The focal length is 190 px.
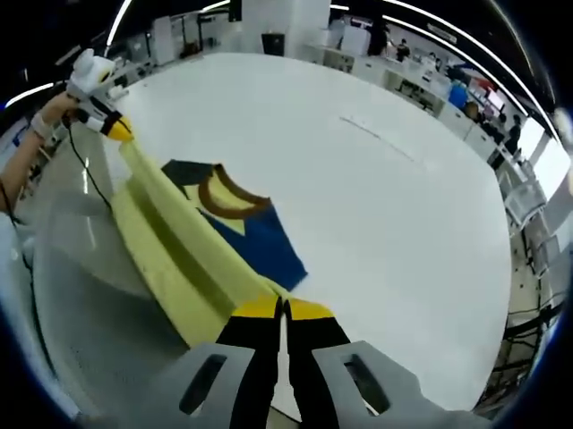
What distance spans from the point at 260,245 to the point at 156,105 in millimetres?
727

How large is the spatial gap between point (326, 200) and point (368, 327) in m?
0.204

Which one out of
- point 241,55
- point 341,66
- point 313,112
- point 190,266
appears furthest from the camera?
point 341,66

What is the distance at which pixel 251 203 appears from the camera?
0.953ft

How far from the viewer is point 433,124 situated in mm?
590

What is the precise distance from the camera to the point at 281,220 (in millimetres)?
279

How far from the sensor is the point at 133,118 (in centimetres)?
49.1

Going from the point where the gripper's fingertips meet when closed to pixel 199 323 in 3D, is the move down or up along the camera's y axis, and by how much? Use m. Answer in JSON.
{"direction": "down", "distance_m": 0.072}

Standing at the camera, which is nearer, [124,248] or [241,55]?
[124,248]

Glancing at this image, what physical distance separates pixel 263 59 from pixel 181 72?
21.89 inches

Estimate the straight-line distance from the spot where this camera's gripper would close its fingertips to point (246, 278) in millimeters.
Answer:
41

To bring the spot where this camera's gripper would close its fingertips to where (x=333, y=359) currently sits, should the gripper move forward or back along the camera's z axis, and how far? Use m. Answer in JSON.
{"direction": "back", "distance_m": 0.075}

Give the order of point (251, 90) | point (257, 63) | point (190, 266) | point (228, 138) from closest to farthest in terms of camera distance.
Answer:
point (190, 266), point (228, 138), point (251, 90), point (257, 63)

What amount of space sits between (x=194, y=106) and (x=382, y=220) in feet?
2.010

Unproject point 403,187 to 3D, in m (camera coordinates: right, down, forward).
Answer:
(0.250, -0.058, 0.337)

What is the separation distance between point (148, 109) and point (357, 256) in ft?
2.778

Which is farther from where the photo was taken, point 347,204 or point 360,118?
point 360,118

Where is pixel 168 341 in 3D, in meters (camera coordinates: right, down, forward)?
(-0.147, 0.163, 0.169)

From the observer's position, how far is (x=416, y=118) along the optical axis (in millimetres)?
584

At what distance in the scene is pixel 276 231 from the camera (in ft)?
0.866

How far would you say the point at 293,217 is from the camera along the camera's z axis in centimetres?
28.2

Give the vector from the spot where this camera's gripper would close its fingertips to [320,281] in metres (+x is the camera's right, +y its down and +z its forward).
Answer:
(0.037, 0.030, 0.104)

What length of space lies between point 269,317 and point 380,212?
0.279 m

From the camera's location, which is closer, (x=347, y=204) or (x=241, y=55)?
(x=347, y=204)

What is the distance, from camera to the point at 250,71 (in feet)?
2.412

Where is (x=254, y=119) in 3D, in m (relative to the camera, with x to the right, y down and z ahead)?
(-0.073, -0.245, 0.439)

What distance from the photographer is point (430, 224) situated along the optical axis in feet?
0.948
